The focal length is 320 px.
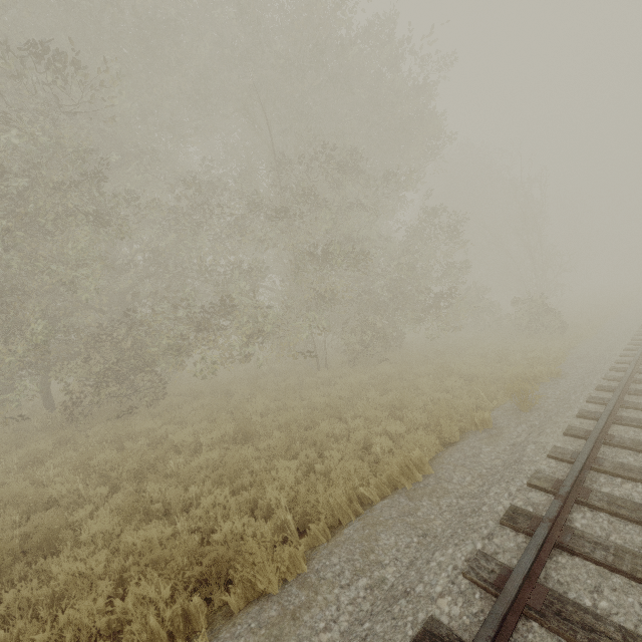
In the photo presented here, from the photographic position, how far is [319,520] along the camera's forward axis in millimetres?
5211

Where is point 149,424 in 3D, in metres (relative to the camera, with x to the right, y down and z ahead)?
(-4.73, 2.87, 8.88)

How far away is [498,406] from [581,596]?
5837 mm

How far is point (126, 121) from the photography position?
11750 mm

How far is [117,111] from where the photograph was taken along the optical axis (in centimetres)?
1185

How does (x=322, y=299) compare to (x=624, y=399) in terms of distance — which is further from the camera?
(x=322, y=299)

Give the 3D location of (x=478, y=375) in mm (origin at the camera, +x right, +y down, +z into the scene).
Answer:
(5395, 1867, 10961)

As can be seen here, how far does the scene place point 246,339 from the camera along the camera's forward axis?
1106cm

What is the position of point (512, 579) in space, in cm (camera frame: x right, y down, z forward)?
(177, 240, 298)

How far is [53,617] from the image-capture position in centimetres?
377

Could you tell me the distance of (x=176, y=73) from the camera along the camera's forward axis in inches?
456

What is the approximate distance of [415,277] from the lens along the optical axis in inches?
597

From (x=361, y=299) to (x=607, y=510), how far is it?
11653 mm

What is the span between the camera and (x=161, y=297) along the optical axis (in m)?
14.0

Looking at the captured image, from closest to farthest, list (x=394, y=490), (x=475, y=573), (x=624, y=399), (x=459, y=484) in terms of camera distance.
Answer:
(x=475, y=573) → (x=459, y=484) → (x=394, y=490) → (x=624, y=399)

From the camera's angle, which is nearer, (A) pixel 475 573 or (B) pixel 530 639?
(B) pixel 530 639

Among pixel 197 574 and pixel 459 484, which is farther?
pixel 459 484

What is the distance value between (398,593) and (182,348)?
951 cm

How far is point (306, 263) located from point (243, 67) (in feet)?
26.6

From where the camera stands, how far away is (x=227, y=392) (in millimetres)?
12305

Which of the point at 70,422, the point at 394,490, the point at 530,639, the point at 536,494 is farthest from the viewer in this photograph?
the point at 70,422
